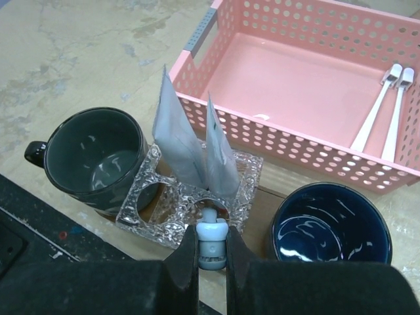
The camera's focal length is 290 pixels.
### Distance of the grey mug at pixel (96, 160) relative to the surface at (116, 184)? Use centimeters. Reply in plain English.
Estimated: 10.2 cm.

### What's the z-distance of the blue-grey toothbrush at pixel (211, 232) from the camera? Use centimeters. Reply in plain English.
About 12.9 cm from the camera.

### Which one is more in the foreground, the grey mug at pixel (96, 160) or the surface at (133, 27)? Reply in plain English.
The grey mug at pixel (96, 160).

### Say how far the surface at (248, 241) is from the dark blue mug at pixel (329, 224). Use centimeters. Reply in plain English.
Around 8.4 cm, point to point.

### From the camera's point of view, is the dark blue mug at pixel (329, 224) more than 70 cm away? Yes or no?
no

### What's the depth to the surface at (151, 118)? Use centimeters. Reply in plain English.
Roughly 40.8 cm.

